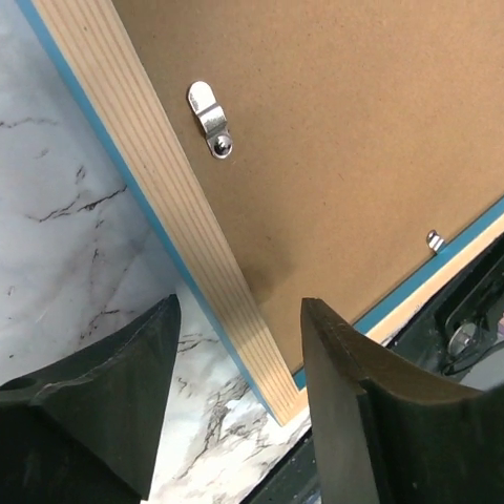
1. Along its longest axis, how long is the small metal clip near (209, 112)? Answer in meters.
About 0.023 m, I think.
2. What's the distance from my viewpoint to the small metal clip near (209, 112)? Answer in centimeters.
Roughly 11.7 cm.
